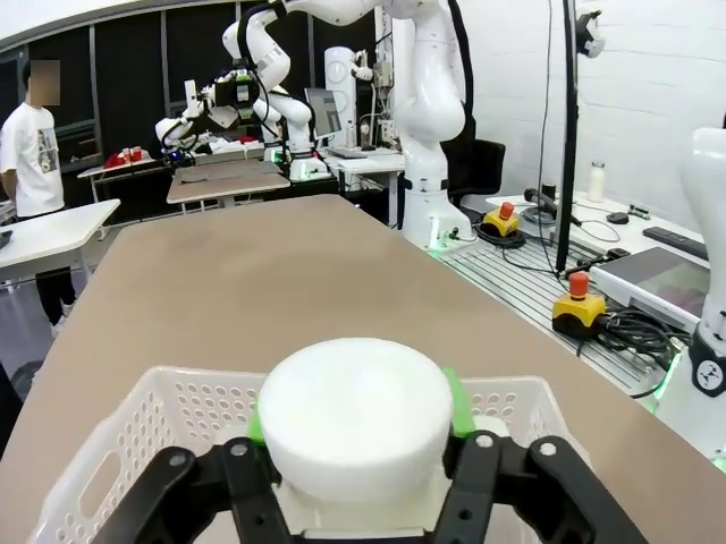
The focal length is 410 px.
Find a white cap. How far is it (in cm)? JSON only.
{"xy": [356, 408], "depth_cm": 9.9}
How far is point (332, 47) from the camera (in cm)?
448.3
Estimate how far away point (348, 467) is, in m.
0.084
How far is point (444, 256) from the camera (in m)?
1.016
